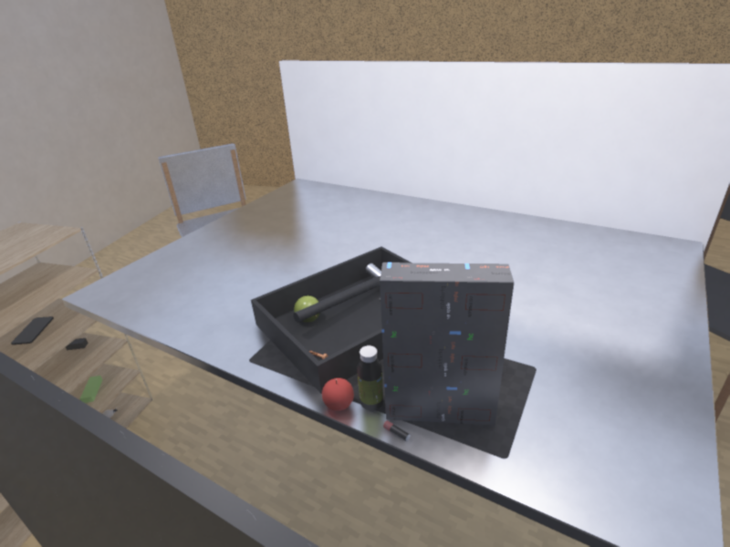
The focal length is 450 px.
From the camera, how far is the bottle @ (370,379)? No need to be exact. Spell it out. Eighty-two centimetres.
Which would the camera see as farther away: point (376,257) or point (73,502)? Point (376,257).
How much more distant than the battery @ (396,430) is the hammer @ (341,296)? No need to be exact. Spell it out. Thirty centimetres.
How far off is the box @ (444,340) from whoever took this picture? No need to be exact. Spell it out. Seventy-three centimetres.
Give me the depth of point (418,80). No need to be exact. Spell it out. One hundred fifty-six centimetres.
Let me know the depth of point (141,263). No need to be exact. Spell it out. One hundred forty-three centimetres.
